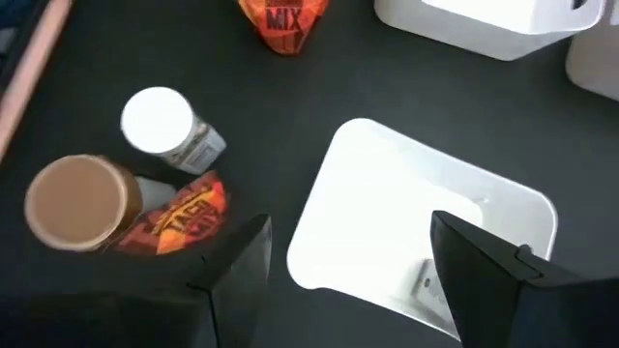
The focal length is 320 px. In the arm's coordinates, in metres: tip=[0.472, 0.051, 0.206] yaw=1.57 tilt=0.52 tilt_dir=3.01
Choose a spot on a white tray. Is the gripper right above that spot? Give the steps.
White tray: at (388, 213)
Where the gripper would land: (311, 227)
Gap right in the picture ≈ 0.082 m
Gap up in the picture ≈ 0.014 m
Picture right, in the arm's axes = (cos(yaw), sin(yaw)) = (cos(1.57), sin(1.57)) = (0.001, 1.000)
Picture up, in the arm's axes = (-sin(yaw), cos(yaw)) = (-1.000, 0.001)
Move = gap right × picture right + gap up × picture up = 0.082 × (0.001, 1.000) + 0.014 × (-1.000, 0.001) = (-0.014, 0.082) m
Goal = tip + move = (0.472, 0.051) + (-0.014, 0.082) = (0.458, 0.133) m
Distance to move = √((-0.014)² + 0.082²) = 0.083 m
Lined up (within 0.02 m)? 0.083 ≥ 0.02, so no
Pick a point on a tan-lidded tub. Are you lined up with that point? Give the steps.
Tan-lidded tub: at (74, 201)
Where the gripper would land: (311, 227)
Gap right in the picture ≈ -0.146 m
Gap up in the picture ≈ 0.015 m
Picture right, in the arm's axes = (cos(yaw), sin(yaw)) = (cos(1.57), sin(1.57)) = (0.001, 1.000)
Picture up, in the arm's axes = (-sin(yaw), cos(yaw)) = (-1.000, 0.001)
Move = gap right × picture right + gap up × picture up = -0.146 × (0.001, 1.000) + 0.015 × (-1.000, 0.001) = (-0.015, -0.146) m
Goal = tip + move = (0.472, 0.051) + (-0.015, -0.146) = (0.457, -0.095) m
Distance to move = √((-0.015)² + (-0.146)²) = 0.147 m
Lined up (within 0.02 m)? 0.147 ≥ 0.02, so no
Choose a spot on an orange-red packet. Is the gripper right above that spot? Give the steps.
Orange-red packet: at (179, 221)
Where the gripper would land: (311, 227)
Gap right in the picture ≈ -0.097 m
Gap up in the picture ≈ 0.004 m
Picture right, in the arm's axes = (cos(yaw), sin(yaw)) = (cos(1.57), sin(1.57)) = (0.001, 1.000)
Picture up, in the arm's axes = (-sin(yaw), cos(yaw)) = (-1.000, 0.001)
Move = gap right × picture right + gap up × picture up = -0.097 × (0.001, 1.000) + 0.004 × (-1.000, 0.001) = (-0.004, -0.097) m
Goal = tip + move = (0.472, 0.051) + (-0.004, -0.097) = (0.468, -0.046) m
Distance to move = √((-0.004)² + (-0.097)²) = 0.097 m
Lined up (within 0.02 m)? 0.097 ≥ 0.02, so no
